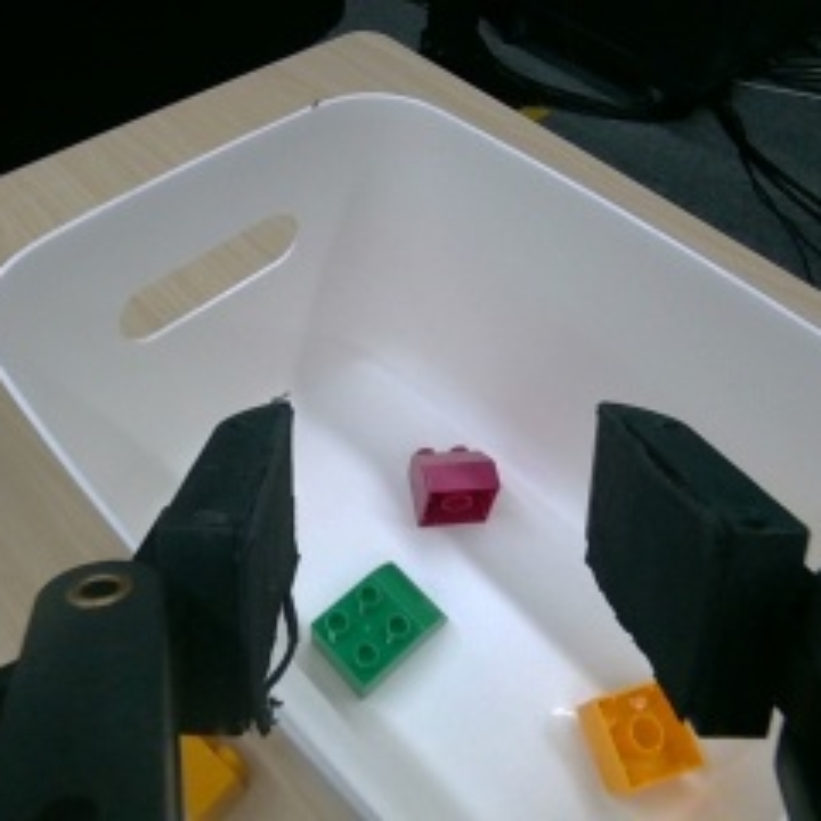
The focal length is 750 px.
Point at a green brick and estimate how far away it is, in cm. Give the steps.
Pixel: (378, 627)
Edges: (337, 661), (417, 587)
Apparent span = √((417 - 337)² + (661 - 587)²) = 109 px
Physical span ≈ 4.3 cm
Distance from the camera = focal length × physical span / apparent span = 750 × 4.3 / 109 = 29.6 cm
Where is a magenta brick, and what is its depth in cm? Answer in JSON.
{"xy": [453, 484], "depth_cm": 30.9}
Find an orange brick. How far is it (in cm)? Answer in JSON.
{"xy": [641, 733], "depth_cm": 26.6}
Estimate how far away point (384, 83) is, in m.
0.55
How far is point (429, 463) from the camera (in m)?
0.32
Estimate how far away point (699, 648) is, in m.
0.07
